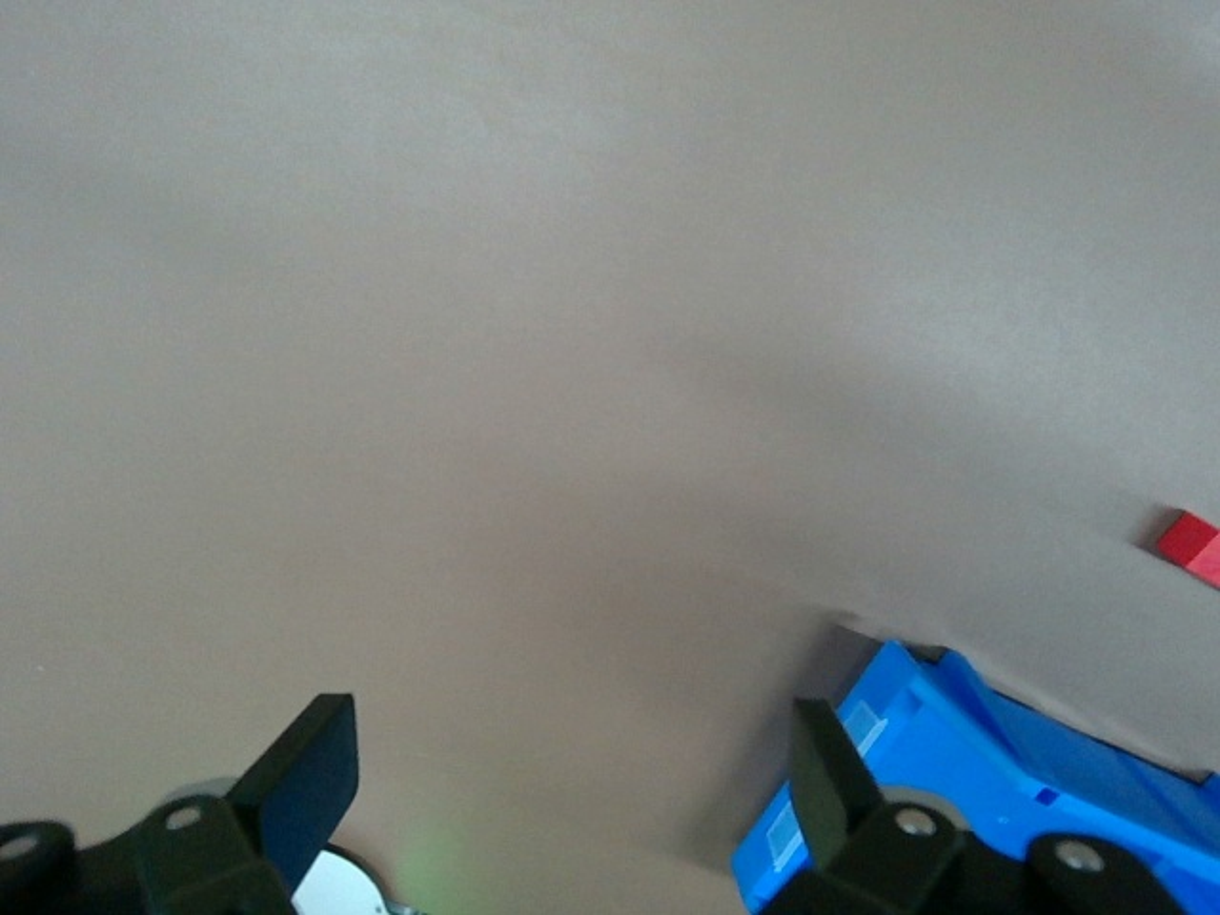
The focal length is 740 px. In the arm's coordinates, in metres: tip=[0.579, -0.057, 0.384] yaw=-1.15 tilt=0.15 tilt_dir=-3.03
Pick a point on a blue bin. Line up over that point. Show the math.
Blue bin: pixel (900, 723)
Where the gripper would land: (625, 429)
Error right in the image ≈ 0.197 m
Error up in the image ≈ -0.209 m
Image right, in the arm's axes = (cos(yaw), sin(yaw)) = (cos(-1.15), sin(-1.15)) = (0.408, -0.913)
Image up, in the arm's axes = (-sin(yaw), cos(yaw)) = (0.913, 0.408)
Move = error right × image right + error up × image up = 0.197 × (0.408, -0.913) + (-0.209) × (0.913, 0.408) = (-0.110, -0.265) m
Goal = tip + move = (0.579, -0.057) + (-0.110, -0.265) = (0.469, -0.322) m
Length of the move = √((-0.110)² + (-0.265)²) = 0.287 m
Lined up already (within 0.02 m)? 0.287 ≥ 0.02, so no
